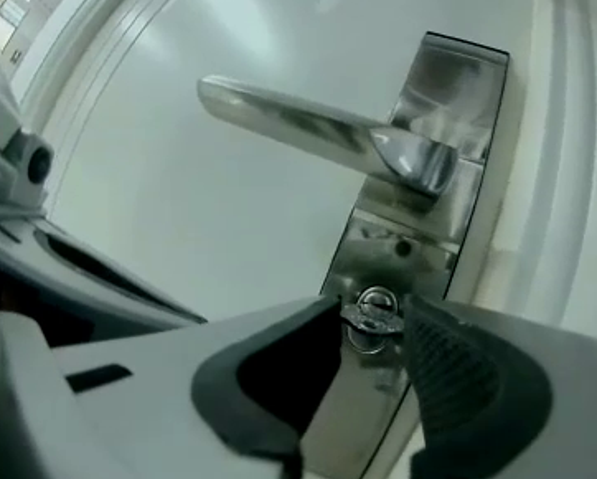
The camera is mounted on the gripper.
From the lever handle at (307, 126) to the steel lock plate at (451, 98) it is 0.104m.
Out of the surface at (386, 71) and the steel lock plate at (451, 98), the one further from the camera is the surface at (386, 71).
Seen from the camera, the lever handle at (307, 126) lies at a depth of 0.092m.
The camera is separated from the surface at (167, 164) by 0.224m.
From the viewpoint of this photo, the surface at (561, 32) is 0.063m away.
